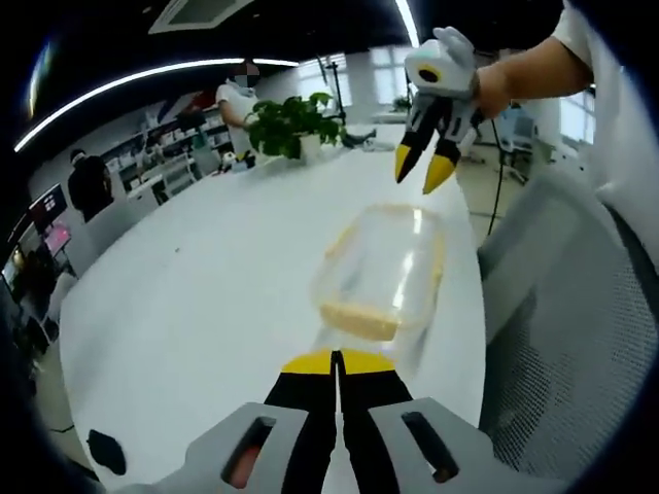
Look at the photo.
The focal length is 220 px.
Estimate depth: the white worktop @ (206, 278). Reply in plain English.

It's 0.32m away.

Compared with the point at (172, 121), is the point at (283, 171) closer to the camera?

Yes.

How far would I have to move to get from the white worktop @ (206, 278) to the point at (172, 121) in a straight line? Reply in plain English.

The distance is about 5.52m.

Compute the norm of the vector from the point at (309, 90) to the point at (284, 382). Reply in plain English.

About 6.07m.

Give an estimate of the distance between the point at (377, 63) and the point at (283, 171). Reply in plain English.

roughly 5.13m

